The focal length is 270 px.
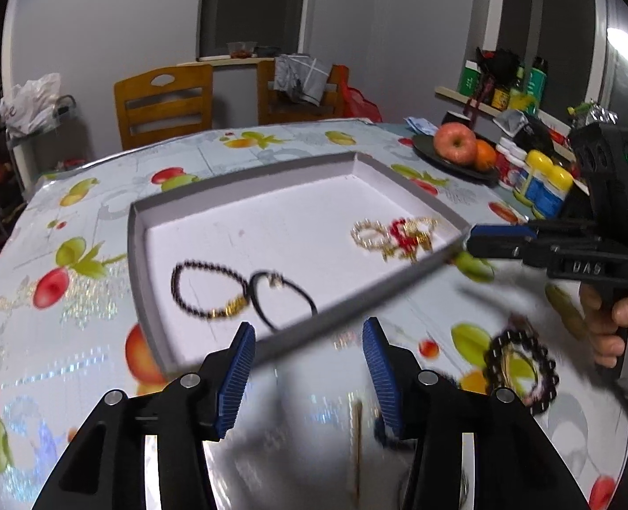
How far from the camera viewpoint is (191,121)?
0.969m

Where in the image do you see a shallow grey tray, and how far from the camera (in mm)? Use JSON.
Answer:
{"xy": [142, 251], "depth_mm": 214}

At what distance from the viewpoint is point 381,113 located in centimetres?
125.4

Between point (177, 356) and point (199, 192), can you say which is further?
point (199, 192)

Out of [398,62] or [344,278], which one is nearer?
[344,278]

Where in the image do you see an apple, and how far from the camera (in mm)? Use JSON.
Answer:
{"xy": [454, 143], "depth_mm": 416}

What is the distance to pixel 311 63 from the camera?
986mm

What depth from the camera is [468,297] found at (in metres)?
0.224

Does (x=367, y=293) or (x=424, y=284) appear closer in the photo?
(x=367, y=293)

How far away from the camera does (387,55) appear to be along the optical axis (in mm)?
1069

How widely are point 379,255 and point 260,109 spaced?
1.044 metres

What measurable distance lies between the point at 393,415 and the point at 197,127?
1.167m

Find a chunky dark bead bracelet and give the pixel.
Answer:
(525,375)

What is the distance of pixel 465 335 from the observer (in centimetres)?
19.1

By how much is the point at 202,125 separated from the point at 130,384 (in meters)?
1.077

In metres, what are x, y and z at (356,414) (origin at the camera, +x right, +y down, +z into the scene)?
(0.026, 0.095, 0.142)

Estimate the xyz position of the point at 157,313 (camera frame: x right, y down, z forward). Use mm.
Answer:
(-115, 43, 173)

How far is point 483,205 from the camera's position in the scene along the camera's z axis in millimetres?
378

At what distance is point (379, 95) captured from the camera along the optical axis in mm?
1216

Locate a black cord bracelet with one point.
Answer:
(284, 300)

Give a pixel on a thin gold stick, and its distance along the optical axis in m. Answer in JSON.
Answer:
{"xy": [358, 446], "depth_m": 0.126}

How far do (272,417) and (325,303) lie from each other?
94mm
